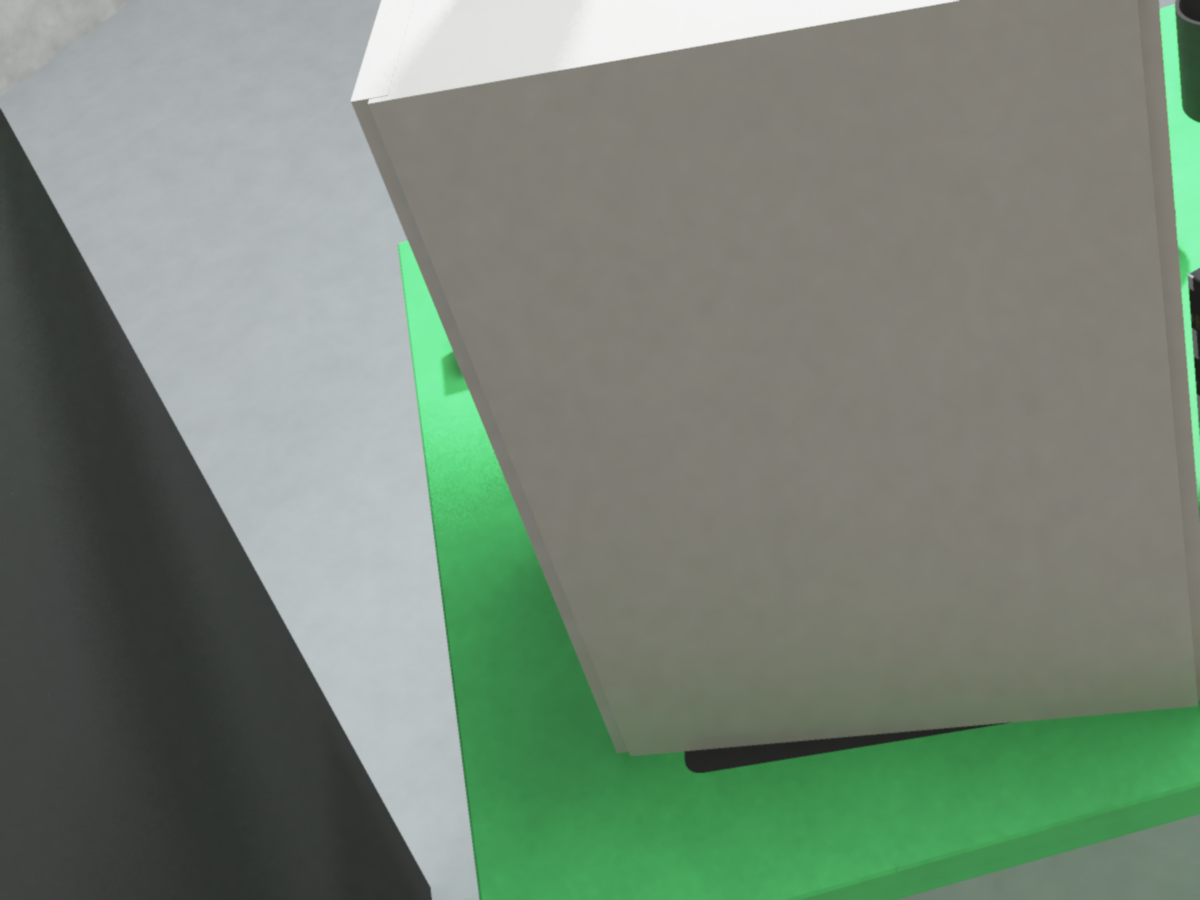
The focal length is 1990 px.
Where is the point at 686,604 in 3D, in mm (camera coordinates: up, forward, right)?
(-88, 1130, 49)

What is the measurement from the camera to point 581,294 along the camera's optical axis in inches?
38.43

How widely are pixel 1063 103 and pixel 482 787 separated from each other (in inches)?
23.21

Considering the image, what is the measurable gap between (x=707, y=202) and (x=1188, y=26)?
70.4cm

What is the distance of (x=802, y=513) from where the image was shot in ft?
3.511

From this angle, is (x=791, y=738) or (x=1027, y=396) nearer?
(x=1027, y=396)

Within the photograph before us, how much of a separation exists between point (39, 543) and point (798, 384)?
24.25 inches

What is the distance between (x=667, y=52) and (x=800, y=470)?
0.869ft

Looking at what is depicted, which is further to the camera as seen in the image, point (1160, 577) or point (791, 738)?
point (791, 738)

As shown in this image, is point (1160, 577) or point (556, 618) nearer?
point (1160, 577)

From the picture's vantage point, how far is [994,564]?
108.5cm

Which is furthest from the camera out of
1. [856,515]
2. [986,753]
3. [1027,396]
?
[986,753]

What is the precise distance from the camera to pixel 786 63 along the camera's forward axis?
2.865 feet

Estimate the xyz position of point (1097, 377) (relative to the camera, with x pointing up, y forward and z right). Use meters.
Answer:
(0.036, 0.985, 0.246)

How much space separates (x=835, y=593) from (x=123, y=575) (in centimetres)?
65.0

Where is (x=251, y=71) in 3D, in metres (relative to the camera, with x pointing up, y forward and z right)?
(0.721, 3.786, -0.663)

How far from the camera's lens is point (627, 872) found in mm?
1173

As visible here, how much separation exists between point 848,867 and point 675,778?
5.07 inches

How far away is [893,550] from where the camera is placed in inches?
42.69

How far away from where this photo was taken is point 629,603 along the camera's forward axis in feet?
3.720

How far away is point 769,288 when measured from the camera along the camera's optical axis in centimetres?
96.3

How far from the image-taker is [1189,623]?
1.105 m

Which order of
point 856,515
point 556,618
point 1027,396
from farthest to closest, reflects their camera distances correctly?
1. point 556,618
2. point 856,515
3. point 1027,396
